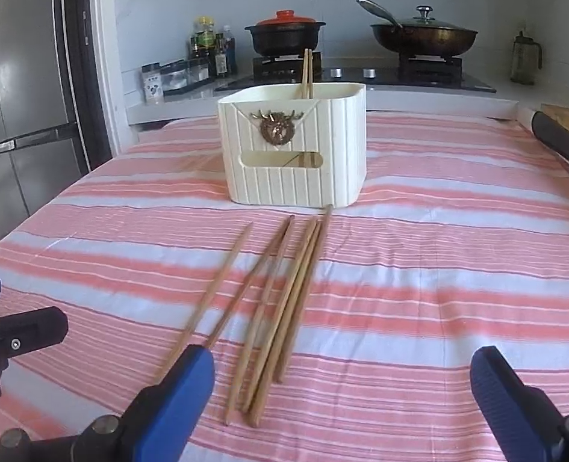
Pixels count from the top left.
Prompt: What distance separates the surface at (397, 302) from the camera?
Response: 27.0 centimeters.

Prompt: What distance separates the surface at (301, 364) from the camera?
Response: 23.0 centimeters.

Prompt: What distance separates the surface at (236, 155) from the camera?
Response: 41.8 centimeters.

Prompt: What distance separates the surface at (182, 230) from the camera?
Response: 40.6 centimeters.

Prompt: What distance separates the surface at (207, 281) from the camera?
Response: 32.1 centimeters.

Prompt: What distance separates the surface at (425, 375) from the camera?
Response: 20.7 centimeters.

